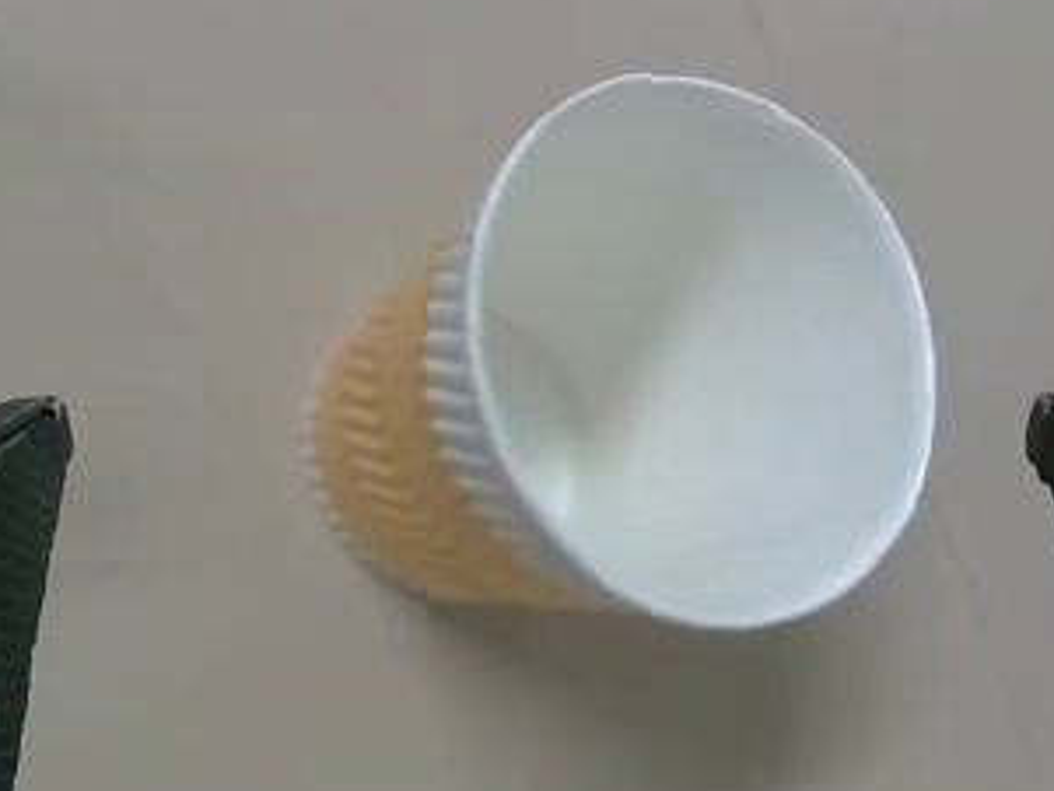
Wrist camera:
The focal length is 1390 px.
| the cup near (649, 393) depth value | 25.2 cm |
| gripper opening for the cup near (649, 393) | 8.8 cm |
